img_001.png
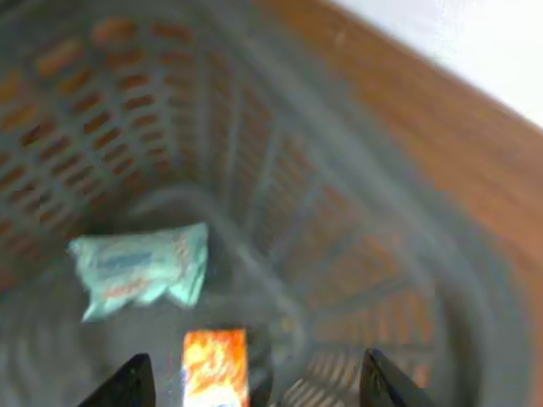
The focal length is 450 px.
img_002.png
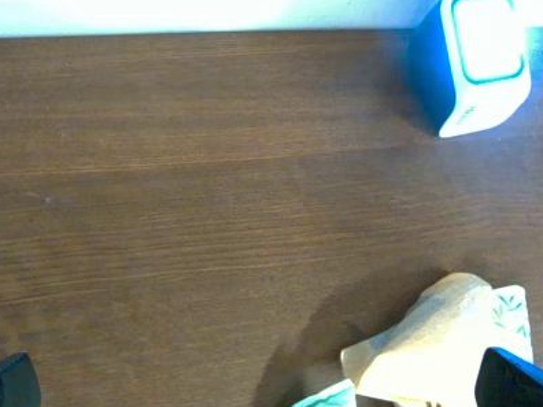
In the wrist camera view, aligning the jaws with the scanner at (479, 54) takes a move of 21 cm to the right and 3 cm up.
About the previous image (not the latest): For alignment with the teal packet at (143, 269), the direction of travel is left.
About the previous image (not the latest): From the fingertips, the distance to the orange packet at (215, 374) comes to 30 cm.
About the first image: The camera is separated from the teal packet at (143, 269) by 39 cm.
